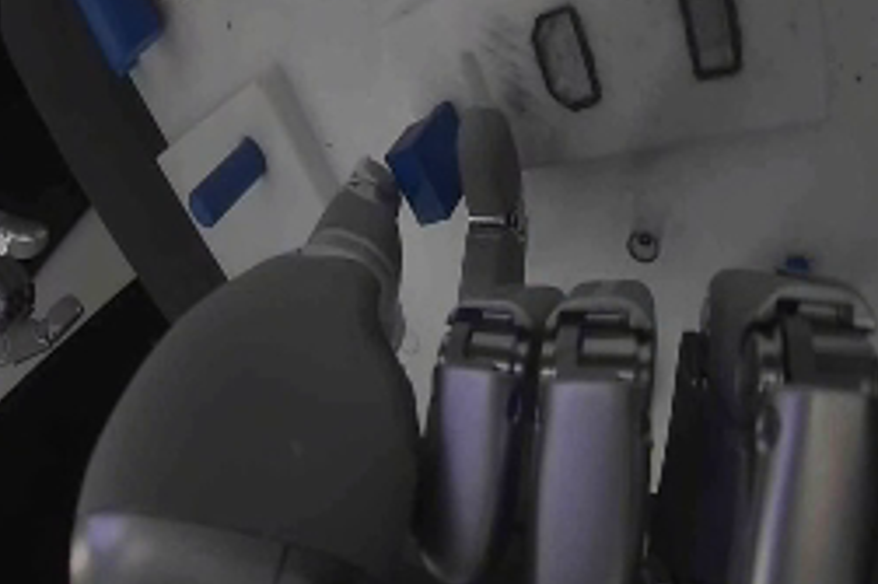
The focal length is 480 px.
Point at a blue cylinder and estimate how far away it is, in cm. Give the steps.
Location: (246, 166)
Opposite edges: (195, 215), (260, 150)
Span in pixels = √((260 − 195)² + (215 − 150)²) = 92 px
Physical span ≈ 3.7 cm
Distance from the camera = focal length × physical span / span in pixels = 480 × 3.7 / 92 = 19.3 cm
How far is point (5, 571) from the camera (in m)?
0.870
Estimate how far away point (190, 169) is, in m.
0.271
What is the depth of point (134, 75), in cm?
27.8
